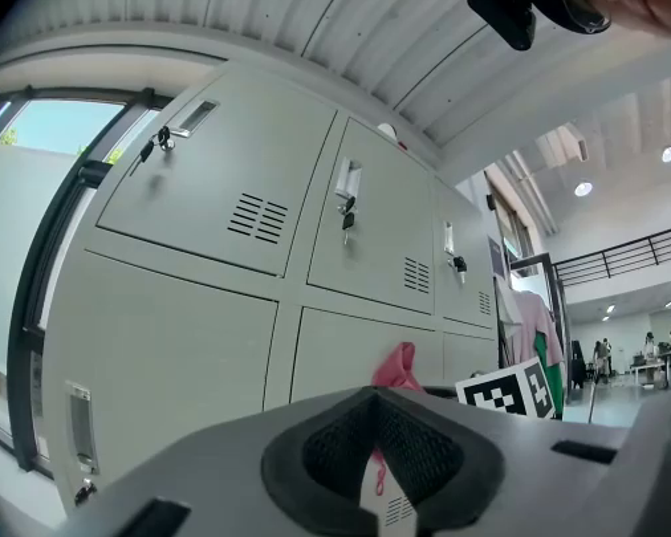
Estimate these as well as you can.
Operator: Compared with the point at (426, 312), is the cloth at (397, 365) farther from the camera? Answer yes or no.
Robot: no
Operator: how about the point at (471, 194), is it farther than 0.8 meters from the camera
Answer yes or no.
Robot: yes
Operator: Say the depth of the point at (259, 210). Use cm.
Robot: approximately 27.3 centimeters
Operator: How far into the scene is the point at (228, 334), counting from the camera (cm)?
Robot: approximately 21.2 centimeters
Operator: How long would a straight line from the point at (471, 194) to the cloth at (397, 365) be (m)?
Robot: approximately 2.122 meters
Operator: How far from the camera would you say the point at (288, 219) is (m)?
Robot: approximately 0.288 meters
